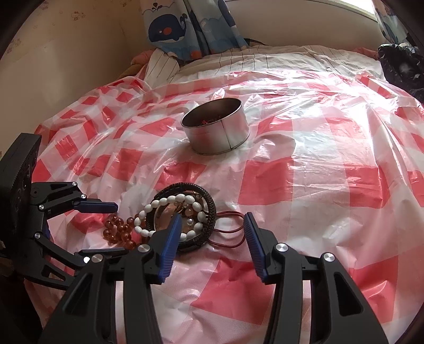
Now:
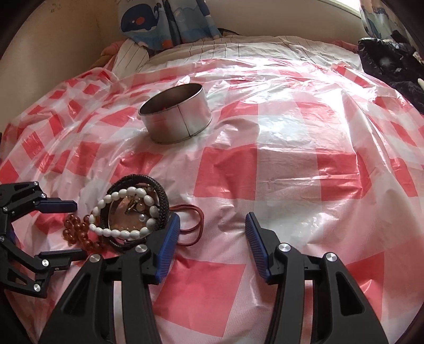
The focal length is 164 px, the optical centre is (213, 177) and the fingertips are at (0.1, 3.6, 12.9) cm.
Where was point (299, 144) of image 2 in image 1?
[329, 157]
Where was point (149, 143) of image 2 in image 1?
[191, 154]
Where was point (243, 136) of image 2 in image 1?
[281, 150]
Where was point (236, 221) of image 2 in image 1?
[274, 225]
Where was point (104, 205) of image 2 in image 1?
[150, 209]
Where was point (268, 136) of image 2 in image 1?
[302, 150]
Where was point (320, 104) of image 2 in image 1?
[347, 119]
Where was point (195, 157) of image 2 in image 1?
[239, 169]
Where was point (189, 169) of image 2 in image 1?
[233, 180]
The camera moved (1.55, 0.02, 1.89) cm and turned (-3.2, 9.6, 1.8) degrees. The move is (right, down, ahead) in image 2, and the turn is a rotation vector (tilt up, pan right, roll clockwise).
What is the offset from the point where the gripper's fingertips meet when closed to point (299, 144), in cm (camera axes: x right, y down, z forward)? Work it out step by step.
In image 1: (329, 157)
Lens distortion: too large to triangulate
Depth ≈ 14.2 cm
Right of the camera ≈ 8.4 cm
Down from the camera ≈ -3.3 cm
Offset = (right, down, depth) - fingertips = (8.4, -3.3, 14.2) - (0.1, 3.6, 12.9) = (8.3, -6.9, 1.3) cm
Between the fingers? no
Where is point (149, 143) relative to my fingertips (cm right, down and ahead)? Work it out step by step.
In image 1: (191, 154)
Lens distortion: too large to triangulate
Depth ≈ 21.2 cm
Right of the camera ≈ -8.9 cm
Down from the camera ≈ -4.7 cm
Offset = (right, down, depth) - fingertips = (-8.9, -4.7, 21.2) - (0.1, 3.6, 12.9) = (-9.0, -8.3, 8.3) cm
Between the fingers? no
